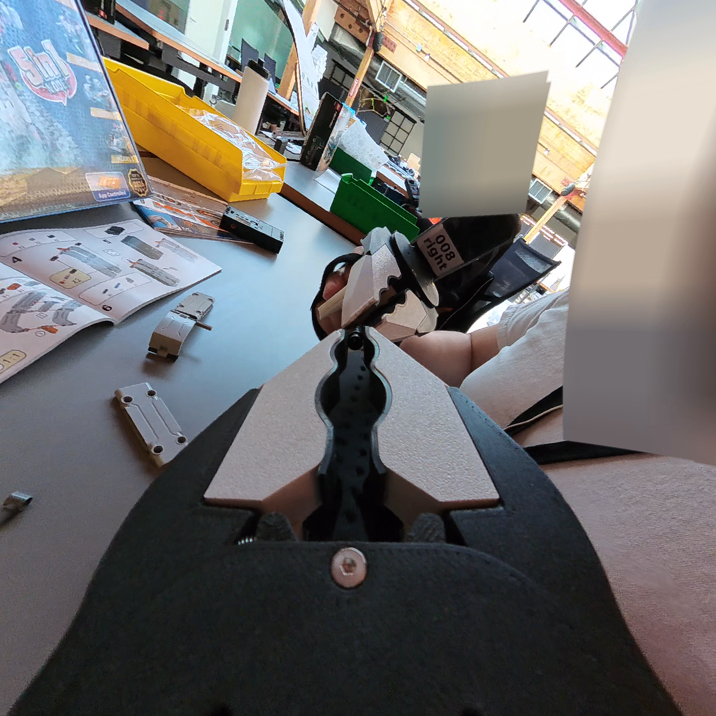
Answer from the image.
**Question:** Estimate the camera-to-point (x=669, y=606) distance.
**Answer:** 0.153 m.

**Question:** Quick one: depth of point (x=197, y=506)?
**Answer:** 0.063 m.

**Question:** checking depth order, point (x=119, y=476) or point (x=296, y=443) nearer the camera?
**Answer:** Point (x=296, y=443).

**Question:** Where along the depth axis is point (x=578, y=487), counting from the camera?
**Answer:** 0.214 m.

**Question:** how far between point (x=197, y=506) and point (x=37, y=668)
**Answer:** 0.164 m.

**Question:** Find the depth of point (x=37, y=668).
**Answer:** 0.131 m.

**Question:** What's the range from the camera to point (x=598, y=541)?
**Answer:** 0.185 m.

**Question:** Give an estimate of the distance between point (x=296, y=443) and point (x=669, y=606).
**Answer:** 0.217 m.

